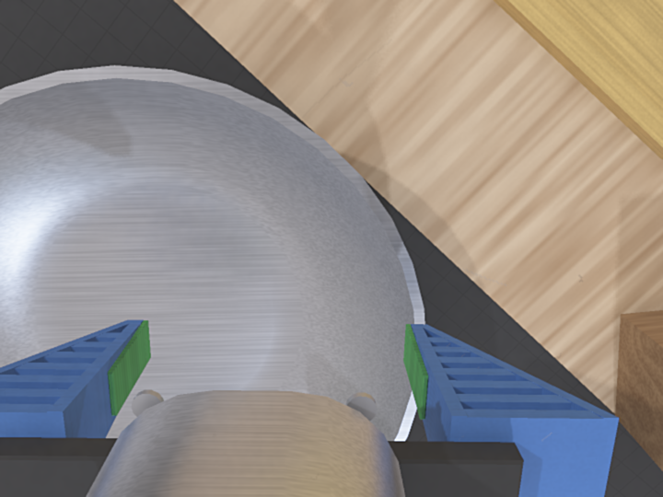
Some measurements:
the surface at x=628, y=139 ↔ the surface at x=385, y=262 distance (meters)	0.091
depth reading for the bowl at pixel x=199, y=240 (meters)	0.192
Euclidean distance the bowl at pixel x=199, y=240 to the surface at x=165, y=356 (meters)	0.044
real distance the surface at x=427, y=85 to the surface at x=391, y=23 (meters)	0.021
distance the surface at x=406, y=109 to the surface at x=267, y=123 (meters)	0.051
